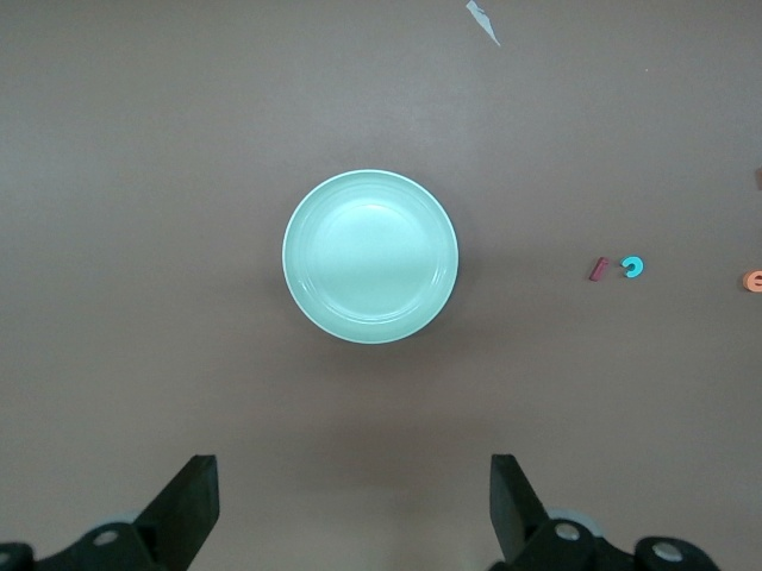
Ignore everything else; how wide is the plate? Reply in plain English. I'd put it at 7.8 inches.
